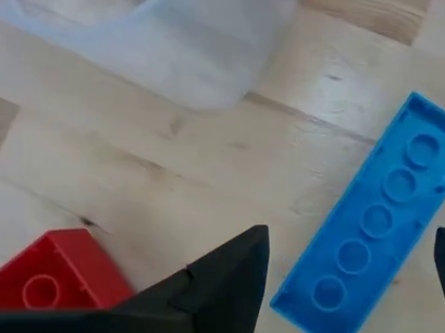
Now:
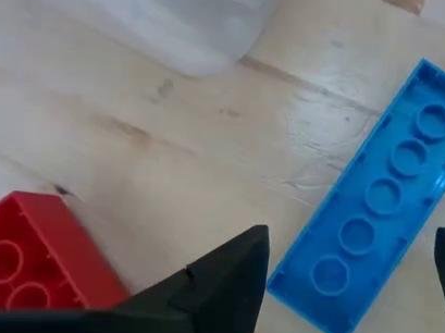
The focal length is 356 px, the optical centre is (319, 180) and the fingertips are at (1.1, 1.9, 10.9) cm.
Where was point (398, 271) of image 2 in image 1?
[393, 286]
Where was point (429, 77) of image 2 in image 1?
[419, 109]
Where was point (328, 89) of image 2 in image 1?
[326, 121]
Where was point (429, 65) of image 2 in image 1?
[419, 98]
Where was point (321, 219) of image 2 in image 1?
[320, 242]
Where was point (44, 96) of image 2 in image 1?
[66, 135]
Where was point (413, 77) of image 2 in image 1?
[405, 109]
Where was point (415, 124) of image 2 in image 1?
[406, 153]
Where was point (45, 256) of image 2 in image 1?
[79, 288]
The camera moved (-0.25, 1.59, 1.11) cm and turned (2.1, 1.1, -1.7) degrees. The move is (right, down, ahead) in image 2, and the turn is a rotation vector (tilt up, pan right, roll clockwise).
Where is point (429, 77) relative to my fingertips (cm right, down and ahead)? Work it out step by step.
In image 1: (419, 109)
Lens distortion: small
Without the rotation = (419, 109) rotated by (-2.1, -1.1, 1.7) degrees = (413, 126)
Parallax in y = 126 - 77 = 49 px
Pixels from centre = 126 - 180 = -54 px
Depth = (focal length * move down - pixels from centre * move ahead) / parallax = (356 * 1.59 - (-54) * 1.11) / 49 = (566.04 - (-59.94)) / 49 = 625.98 / 49 = 12.8 cm
Right of the camera = (x - centre x) * depth / focal length = (429 - 319) * 12.8 / 356 = 4.0 cm
Down from the camera = (y - centre y) * depth / focal length = (77 - 180) * 12.8 / 356 = -3.7 cm
Offset = (right, down, depth) - fingertips = (4.0, -3.7, 12.8) - (1.1, 1.9, 10.9) = (2.9, -5.6, 1.9) cm
Between the fingers? no
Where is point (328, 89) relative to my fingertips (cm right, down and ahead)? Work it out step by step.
In image 1: (326, 121)
Lens distortion: small
Without the rotation = (326, 121) rotated by (-2.1, -1.1, 1.7) degrees = (321, 134)
Parallax in y = 134 - 89 = 45 px
Pixels from centre = 134 - 180 = -46 px
Depth = (focal length * move down - pixels from centre * move ahead) / parallax = (356 * 1.59 - (-46) * 1.11) / 45 = (566.04 - (-51.06)) / 45 = 617.1 / 45 = 13.7 cm
Right of the camera = (x - centre x) * depth / focal length = (328 - 319) * 13.7 / 356 = 0.3 cm
Down from the camera = (y - centre y) * depth / focal length = (89 - 180) * 13.7 / 356 = -3.5 cm
Offset = (right, down, depth) - fingertips = (0.3, -3.5, 13.7) - (1.1, 1.9, 10.9) = (-0.8, -5.4, 2.8) cm
Between the fingers? no
